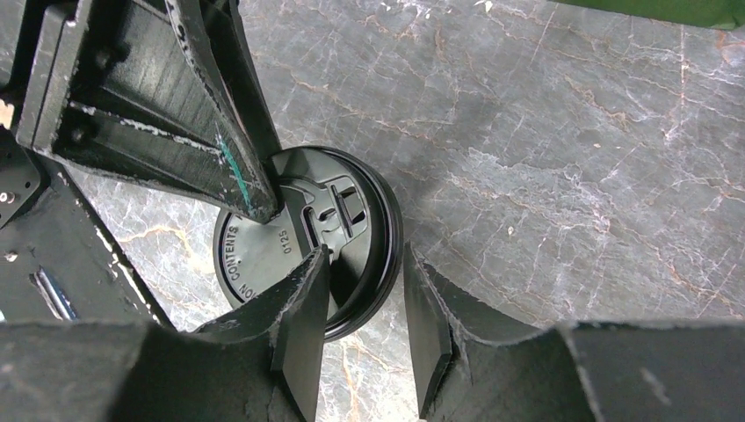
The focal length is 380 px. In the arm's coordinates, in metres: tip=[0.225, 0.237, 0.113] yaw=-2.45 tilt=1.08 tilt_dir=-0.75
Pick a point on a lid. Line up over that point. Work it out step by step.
Lid: pixel (263, 251)
Where the gripper would land: (369, 255)
Offset right in the picture ≈ -0.051 m
Offset up in the picture ≈ 0.003 m
Picture right, in the arm's axes = (cos(yaw), sin(yaw)) = (cos(-2.45), sin(-2.45)) = (-0.770, -0.638)
Picture up, in the arm's axes = (-sin(yaw), cos(yaw)) = (0.638, -0.770)
Move = offset right × picture right + offset up × picture up = -0.051 × (-0.770, -0.638) + 0.003 × (0.638, -0.770) = (0.041, 0.030) m
New position = tip + move = (0.225, 0.237) + (0.041, 0.030) = (0.266, 0.267) m
Length of the move = √(0.041² + 0.030²) = 0.051 m
Lined up already (within 0.02 m)? 0.051 ≥ 0.02, so no
